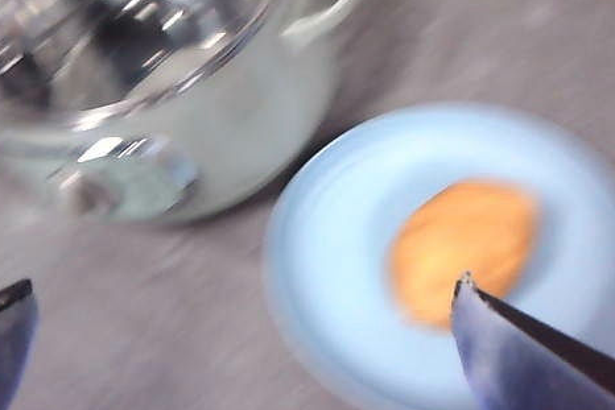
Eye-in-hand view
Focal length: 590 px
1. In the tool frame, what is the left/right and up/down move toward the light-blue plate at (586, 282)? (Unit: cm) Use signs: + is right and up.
(18.6, -9.8)
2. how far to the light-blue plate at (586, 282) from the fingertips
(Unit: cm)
27.0
